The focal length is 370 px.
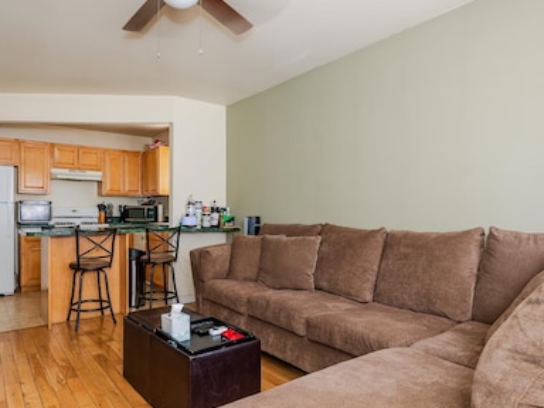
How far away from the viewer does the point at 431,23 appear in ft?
9.48

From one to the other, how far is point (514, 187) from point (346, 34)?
159cm

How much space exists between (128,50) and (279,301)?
2.37 meters

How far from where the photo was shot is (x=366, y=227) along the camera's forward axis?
326 cm

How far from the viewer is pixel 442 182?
2829 millimetres

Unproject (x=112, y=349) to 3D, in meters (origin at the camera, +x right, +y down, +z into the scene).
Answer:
(-1.28, 1.16, 2.76)

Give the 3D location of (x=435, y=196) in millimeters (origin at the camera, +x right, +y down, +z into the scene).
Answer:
(1132, -45, 2864)

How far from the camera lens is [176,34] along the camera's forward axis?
2824mm

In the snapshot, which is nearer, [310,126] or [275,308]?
[275,308]

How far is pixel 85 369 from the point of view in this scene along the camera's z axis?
2.40m

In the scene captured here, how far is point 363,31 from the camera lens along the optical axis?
2995 mm

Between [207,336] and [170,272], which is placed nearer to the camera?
[207,336]

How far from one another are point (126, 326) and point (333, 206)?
207 centimetres

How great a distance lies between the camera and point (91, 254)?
3563 millimetres

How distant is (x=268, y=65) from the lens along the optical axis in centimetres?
354

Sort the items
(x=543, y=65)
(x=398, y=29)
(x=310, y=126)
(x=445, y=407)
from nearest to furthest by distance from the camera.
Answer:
(x=445, y=407) < (x=543, y=65) < (x=398, y=29) < (x=310, y=126)

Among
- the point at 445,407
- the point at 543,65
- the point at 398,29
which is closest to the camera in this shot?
the point at 445,407

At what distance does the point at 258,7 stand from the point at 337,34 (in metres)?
0.75

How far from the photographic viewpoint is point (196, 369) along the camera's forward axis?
1.76m

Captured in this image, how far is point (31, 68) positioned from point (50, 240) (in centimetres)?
162

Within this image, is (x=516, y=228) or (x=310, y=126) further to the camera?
(x=310, y=126)

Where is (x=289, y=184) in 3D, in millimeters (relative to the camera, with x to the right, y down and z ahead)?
(147, -187, 3918)

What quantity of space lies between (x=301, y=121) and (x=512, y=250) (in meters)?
2.17
